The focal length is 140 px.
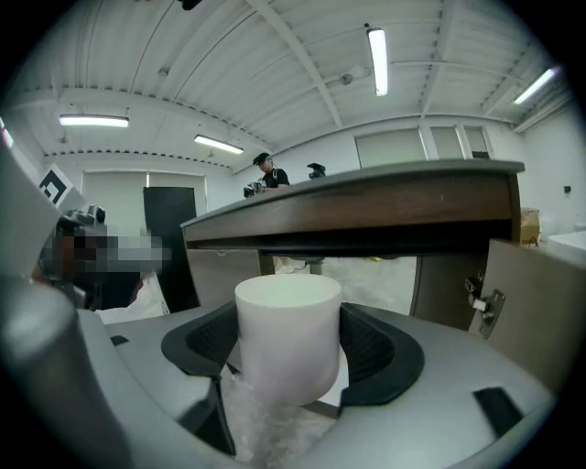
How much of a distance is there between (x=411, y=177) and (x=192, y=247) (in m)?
0.558

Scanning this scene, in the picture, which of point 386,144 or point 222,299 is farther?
point 386,144

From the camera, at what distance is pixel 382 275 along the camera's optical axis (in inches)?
54.52

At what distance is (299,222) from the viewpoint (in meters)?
0.178

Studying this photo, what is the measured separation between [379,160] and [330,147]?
45.87 inches

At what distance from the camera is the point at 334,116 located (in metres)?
2.211

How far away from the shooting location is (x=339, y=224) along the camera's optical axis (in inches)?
6.06

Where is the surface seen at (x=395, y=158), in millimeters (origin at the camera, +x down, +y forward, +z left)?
(-1664, 2385, -2282)

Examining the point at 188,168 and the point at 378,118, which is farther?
the point at 188,168

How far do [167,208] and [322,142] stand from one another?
3.506 metres

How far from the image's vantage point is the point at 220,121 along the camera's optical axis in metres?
2.077

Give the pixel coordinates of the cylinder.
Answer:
[288,334]

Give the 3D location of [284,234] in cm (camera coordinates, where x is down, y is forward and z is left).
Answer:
(-0.1, 20.5, 1.0)

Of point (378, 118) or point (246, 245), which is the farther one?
point (378, 118)

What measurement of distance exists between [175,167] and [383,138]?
529.2 centimetres

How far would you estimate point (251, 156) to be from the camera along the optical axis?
390.5 centimetres

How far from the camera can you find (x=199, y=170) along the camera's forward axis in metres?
3.559

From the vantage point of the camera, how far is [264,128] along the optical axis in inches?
104.10
